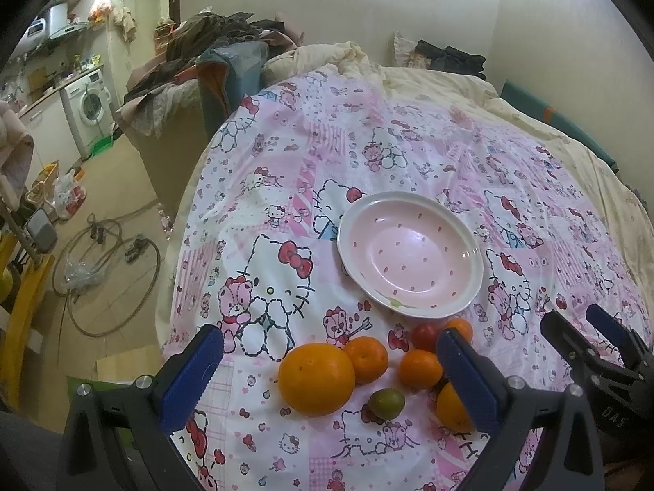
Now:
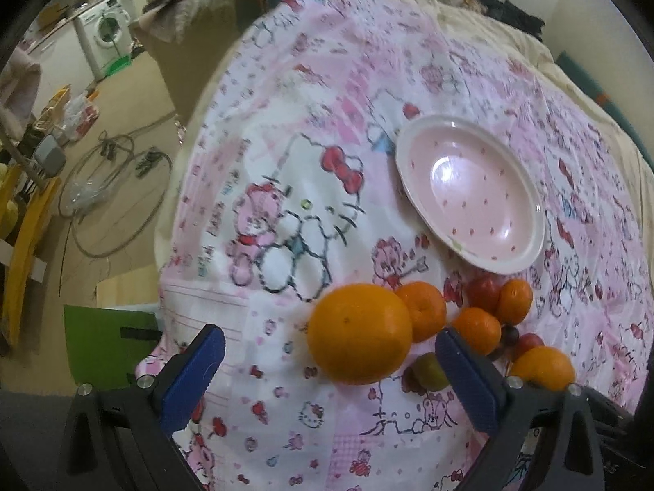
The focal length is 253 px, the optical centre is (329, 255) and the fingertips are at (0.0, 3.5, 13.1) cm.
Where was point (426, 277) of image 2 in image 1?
[370, 333]
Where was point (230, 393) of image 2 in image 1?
[225, 430]
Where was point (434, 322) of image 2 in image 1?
[377, 366]
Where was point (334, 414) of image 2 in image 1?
[307, 442]
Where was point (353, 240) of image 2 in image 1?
[308, 313]
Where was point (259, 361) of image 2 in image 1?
[245, 405]
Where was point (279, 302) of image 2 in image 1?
[257, 363]
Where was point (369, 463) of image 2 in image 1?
[343, 480]
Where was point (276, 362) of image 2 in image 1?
[258, 405]
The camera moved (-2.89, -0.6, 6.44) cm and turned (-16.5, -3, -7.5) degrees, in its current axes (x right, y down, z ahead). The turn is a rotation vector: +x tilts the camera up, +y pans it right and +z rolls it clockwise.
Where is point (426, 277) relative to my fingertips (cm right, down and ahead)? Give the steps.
In image 1: (370, 333)
Lens distortion: small
Without the rotation = (370, 333) rotated by (16.5, 3, 7.5) degrees = (376, 264)
Disparity in x = 376 - 426 = -50 px
Pixels from centre = 376 - 329 = 47 px
Depth = (focal length · move right - pixels from centre · move ahead) / disparity = (253 · (-2.89) - 47 · 6.44) / (-50) = (-731.17 - 302.68) / (-50) = -1033.85 / (-50) = 20.7 cm
Right of the camera ≈ 8.3 cm
Down from the camera ≈ 1.9 cm
Offset = (right, down, depth) - fingertips = (8.3, 1.9, 20.7) - (0.0, 3.5, 13.1) = (8.3, -1.6, 7.6) cm
If I closed now, would that point be between the fingertips? no
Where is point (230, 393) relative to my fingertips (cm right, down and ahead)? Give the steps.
In image 1: (225, 430)
Lens distortion: too large to triangulate
Depth ≈ 13.6 cm
Right of the camera ≈ -6.4 cm
Down from the camera ≈ 8.9 cm
Offset = (right, down, depth) - fingertips = (-6.4, 8.9, 13.6) - (0.0, 3.5, 13.1) = (-6.4, 5.4, 0.5) cm
If I closed now, would that point be between the fingertips? no
